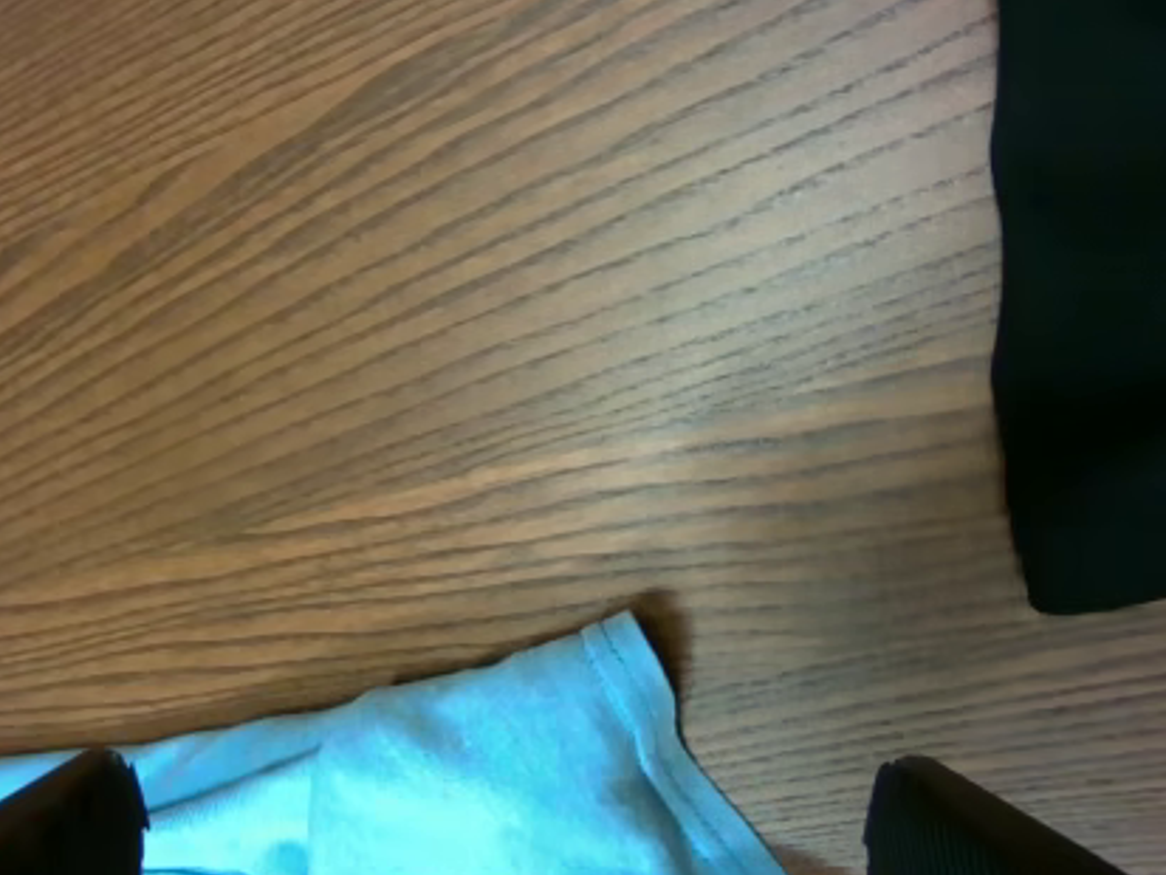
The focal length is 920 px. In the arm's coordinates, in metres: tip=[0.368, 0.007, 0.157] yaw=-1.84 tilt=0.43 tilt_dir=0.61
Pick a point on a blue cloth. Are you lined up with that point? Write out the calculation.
Blue cloth: at (475, 825)
Where the gripper would land: (708, 505)
Offset right in the image ≈ -0.057 m
Offset up in the image ≈ -0.088 m
Image right, in the arm's axes = (cos(yaw), sin(yaw)) = (cos(-1.84), sin(-1.84)) = (-0.266, -0.964)
Image up, in the arm's axes = (-sin(yaw), cos(yaw)) = (0.964, -0.266)
Move = offset right × image right + offset up × image up = -0.057 × (-0.266, -0.964) + (-0.088) × (0.964, -0.266) = (-0.070, 0.078) m
Target = tip + move = (0.368, 0.007) + (-0.070, 0.078) = (0.298, 0.085) m
Distance to move = √((-0.070)² + 0.078²) = 0.105 m
Lined up (within 0.02 m)? 0.105 ≥ 0.02, so no
